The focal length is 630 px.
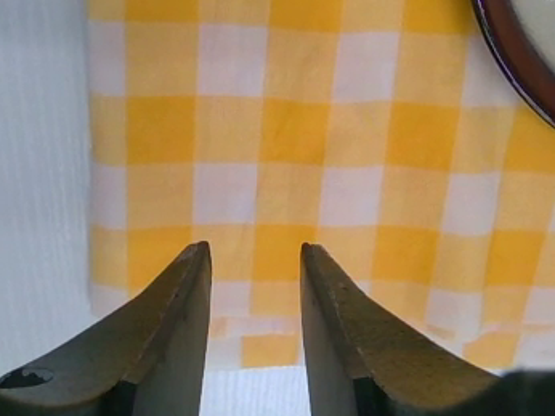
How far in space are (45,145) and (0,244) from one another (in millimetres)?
47

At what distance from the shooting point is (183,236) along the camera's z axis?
0.804 feet

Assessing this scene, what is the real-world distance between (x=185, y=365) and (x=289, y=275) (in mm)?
160

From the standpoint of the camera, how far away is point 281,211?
0.246 m

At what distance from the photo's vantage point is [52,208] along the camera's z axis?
242mm

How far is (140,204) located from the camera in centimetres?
23.6

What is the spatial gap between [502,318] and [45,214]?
0.642 ft

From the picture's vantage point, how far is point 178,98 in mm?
223

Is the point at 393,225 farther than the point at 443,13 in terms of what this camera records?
Yes

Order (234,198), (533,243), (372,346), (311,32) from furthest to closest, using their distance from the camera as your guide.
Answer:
(533,243) > (234,198) > (311,32) > (372,346)

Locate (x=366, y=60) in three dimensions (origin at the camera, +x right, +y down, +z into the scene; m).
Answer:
(0.032, -0.053, 0.224)

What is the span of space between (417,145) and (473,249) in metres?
0.051

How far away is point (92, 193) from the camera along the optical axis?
236mm

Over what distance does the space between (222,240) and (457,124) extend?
0.100m

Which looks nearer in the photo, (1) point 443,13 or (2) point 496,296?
(1) point 443,13

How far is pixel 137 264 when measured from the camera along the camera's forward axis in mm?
245

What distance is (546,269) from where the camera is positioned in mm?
267

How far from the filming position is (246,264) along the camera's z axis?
25.4cm

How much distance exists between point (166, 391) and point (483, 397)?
0.055 meters

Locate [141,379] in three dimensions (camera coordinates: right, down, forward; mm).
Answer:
(-15, 20, 72)

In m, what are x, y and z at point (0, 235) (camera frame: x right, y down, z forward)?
(-0.109, 0.011, 0.245)

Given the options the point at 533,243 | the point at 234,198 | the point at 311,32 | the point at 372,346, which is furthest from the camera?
the point at 533,243

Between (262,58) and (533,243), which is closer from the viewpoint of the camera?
(262,58)
